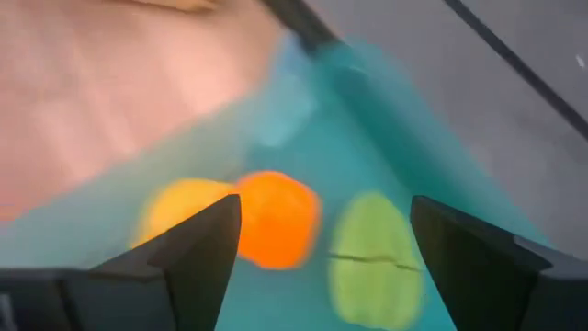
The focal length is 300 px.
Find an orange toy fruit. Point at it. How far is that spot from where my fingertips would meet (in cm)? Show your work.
Where the fingertips would meet: at (321, 213), depth ≈ 10.9 cm
Orange toy fruit: at (280, 203), depth ≈ 15.9 cm
Ahead = object depth - fingertip depth = 15.9 - 10.9 = 5.0 cm
Right of the fingertips ≈ -1.7 cm
Down from the fingertips ≈ 0.3 cm
Total distance = √(ahead² + right² + down²) = √(5.0² + (-1.7)² + 0.3²) = 5.3 cm
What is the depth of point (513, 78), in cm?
27.3
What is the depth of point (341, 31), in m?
0.262
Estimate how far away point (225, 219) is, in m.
0.095
